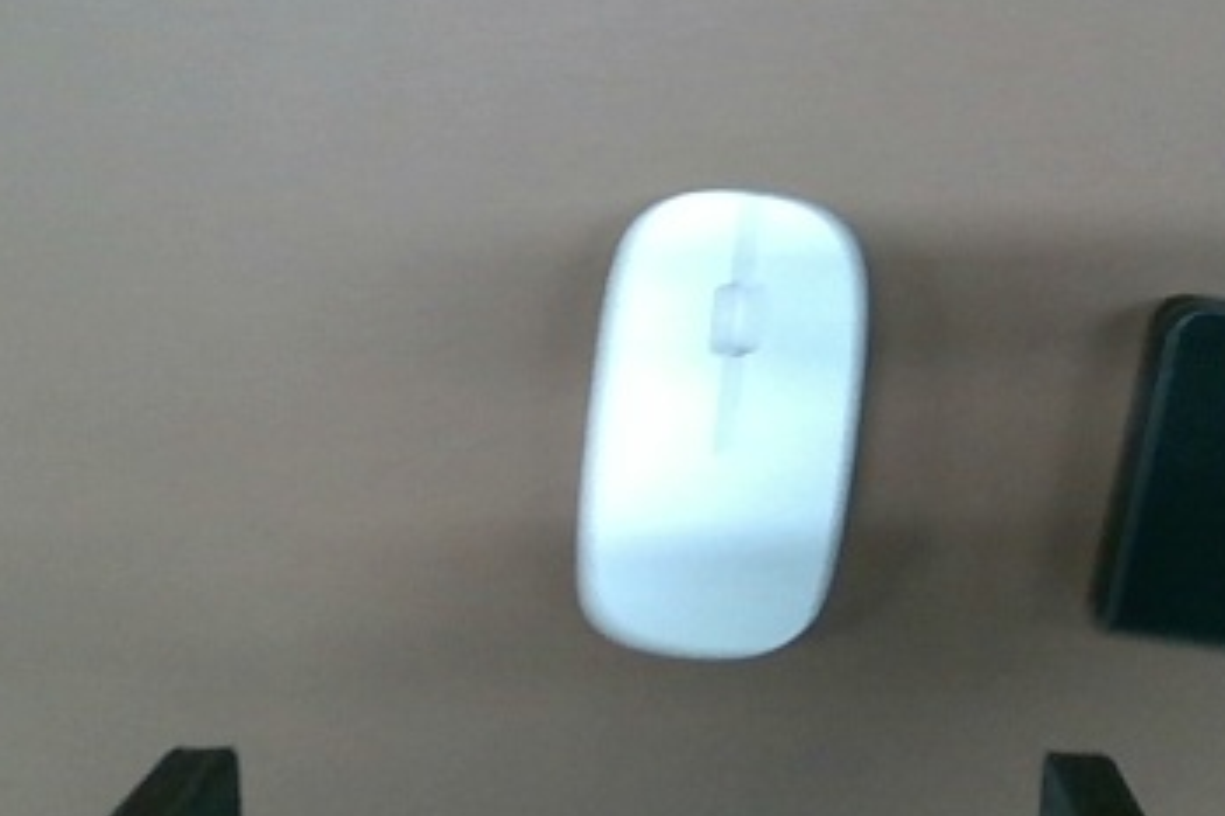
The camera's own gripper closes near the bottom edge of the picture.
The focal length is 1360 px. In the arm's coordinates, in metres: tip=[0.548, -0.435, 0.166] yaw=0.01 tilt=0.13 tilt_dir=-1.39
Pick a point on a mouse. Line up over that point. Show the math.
Mouse: at (729, 358)
Spot straight below the gripper: (668, 399)
Error right in the image: about 0.014 m
Error up in the image: about 0.010 m
Image right, in the arm's axes = (cos(yaw), sin(yaw)) = (cos(0.01), sin(0.01)) = (1.000, 0.010)
Image up, in the arm's axes = (-sin(yaw), cos(yaw)) = (-0.010, 1.000)
Move = error right * image right + error up * image up = 0.014 * (1.000, 0.010) + 0.010 * (-0.010, 1.000) = (0.014, 0.010) m
New position = tip + move = (0.548, -0.435) + (0.014, 0.010) = (0.562, -0.425) m
Distance to move = sqrt(0.014^2 + 0.010^2) = 0.017 m
Lined up to begin with (within 0.02 m)? 0.017 < 0.02, so yes
